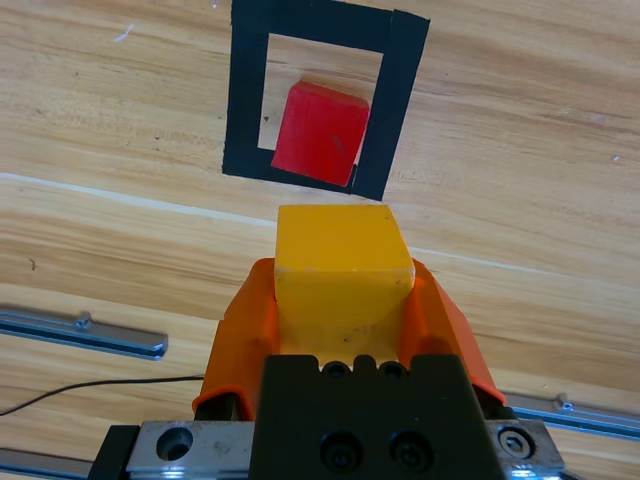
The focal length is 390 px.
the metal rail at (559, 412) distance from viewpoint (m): 0.31
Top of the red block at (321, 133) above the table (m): 0.04
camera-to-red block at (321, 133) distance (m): 0.19
